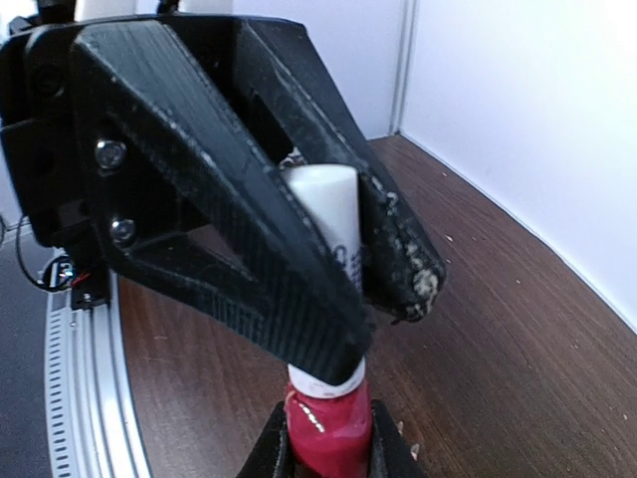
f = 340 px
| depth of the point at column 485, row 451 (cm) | 29.2 |
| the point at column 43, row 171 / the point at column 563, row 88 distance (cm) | 66.7 |
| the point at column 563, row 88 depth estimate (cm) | 44.6 |
